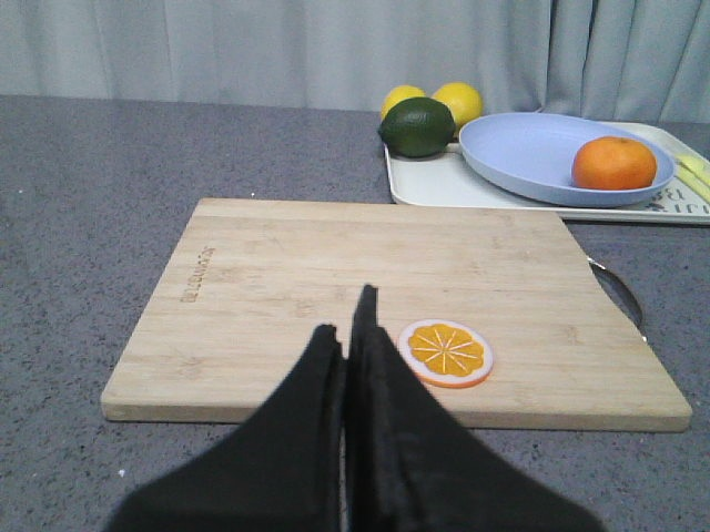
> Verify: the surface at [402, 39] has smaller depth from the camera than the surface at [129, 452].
no
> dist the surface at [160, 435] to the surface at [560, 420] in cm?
22.0 centimetres
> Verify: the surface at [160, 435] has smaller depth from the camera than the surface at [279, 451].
no
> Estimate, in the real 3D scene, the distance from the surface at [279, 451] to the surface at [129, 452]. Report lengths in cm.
25.4 centimetres
